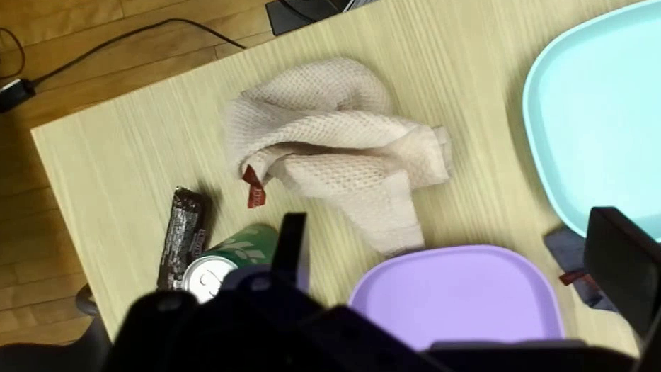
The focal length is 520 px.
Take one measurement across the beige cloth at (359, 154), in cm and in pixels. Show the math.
Actual span ≈ 19.1 cm
Opposite edges: (225, 106), (441, 184)
Apparent span = √((441 - 225)² + (184 - 106)²) = 230 px
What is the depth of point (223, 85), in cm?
48.0
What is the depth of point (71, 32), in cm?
127.8
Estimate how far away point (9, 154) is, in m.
1.348
